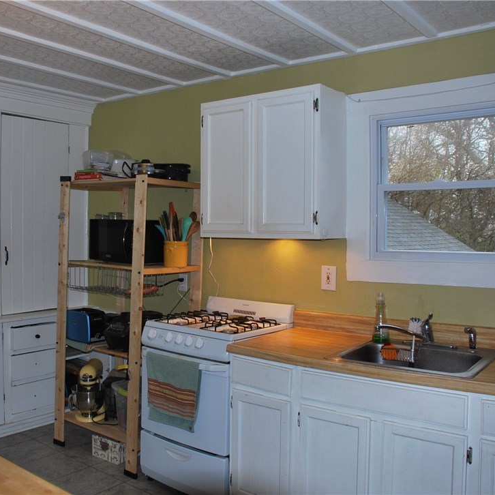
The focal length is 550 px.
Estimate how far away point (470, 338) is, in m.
2.456
